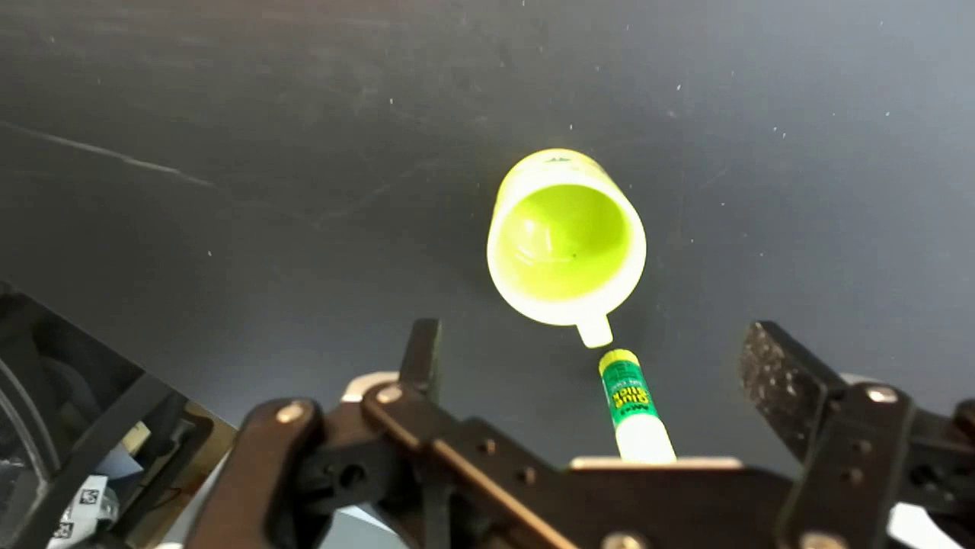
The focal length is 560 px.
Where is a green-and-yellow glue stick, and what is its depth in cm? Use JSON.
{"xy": [631, 393], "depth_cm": 37.3}
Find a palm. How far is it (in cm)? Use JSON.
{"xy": [670, 496], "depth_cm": 8.9}
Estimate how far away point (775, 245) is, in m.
0.39
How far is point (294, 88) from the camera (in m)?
0.37
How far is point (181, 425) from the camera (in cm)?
90.1
